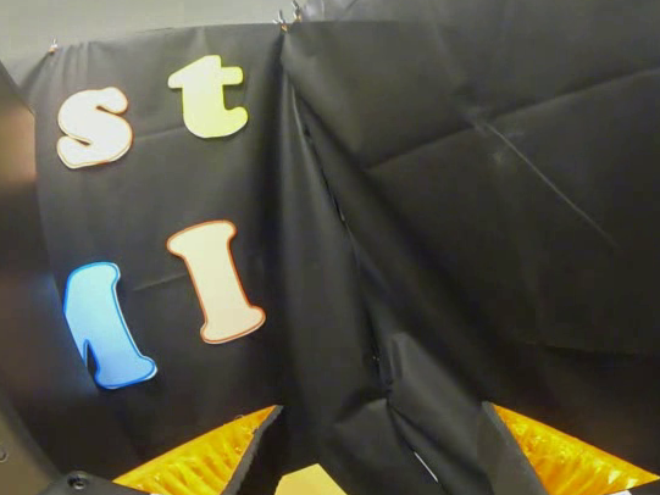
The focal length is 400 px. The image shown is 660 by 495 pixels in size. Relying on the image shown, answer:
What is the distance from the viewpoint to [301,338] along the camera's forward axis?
3.039ft

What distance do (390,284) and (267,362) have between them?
362mm

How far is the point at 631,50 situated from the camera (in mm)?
242

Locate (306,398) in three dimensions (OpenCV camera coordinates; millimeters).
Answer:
(-67, 430, 921)

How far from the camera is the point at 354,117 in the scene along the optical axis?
2.343 feet

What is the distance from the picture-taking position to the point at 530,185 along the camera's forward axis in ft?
1.342

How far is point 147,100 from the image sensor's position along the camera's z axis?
0.806m

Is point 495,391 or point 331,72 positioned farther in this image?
point 331,72

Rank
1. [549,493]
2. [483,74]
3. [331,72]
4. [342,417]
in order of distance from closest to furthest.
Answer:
[549,493]
[483,74]
[331,72]
[342,417]

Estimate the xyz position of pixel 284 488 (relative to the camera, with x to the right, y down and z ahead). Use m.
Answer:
(-0.117, 0.586, 0.692)

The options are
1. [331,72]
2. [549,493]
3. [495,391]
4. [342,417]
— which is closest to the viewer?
[549,493]

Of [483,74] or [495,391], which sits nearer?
[483,74]

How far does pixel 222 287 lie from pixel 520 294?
0.627 meters

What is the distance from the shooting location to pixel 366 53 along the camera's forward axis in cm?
63.4

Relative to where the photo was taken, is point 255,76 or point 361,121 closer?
point 361,121

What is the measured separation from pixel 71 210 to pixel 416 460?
1.044 meters

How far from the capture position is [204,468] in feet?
0.316

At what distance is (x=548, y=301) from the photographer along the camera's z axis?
1.411ft

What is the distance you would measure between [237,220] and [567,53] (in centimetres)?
76.3

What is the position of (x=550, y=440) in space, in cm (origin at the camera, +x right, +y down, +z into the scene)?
(6.9, 7.2, 9.7)

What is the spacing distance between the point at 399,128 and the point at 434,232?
0.201 m

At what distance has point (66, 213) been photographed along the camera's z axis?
0.676 m

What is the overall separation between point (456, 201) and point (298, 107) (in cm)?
60.3
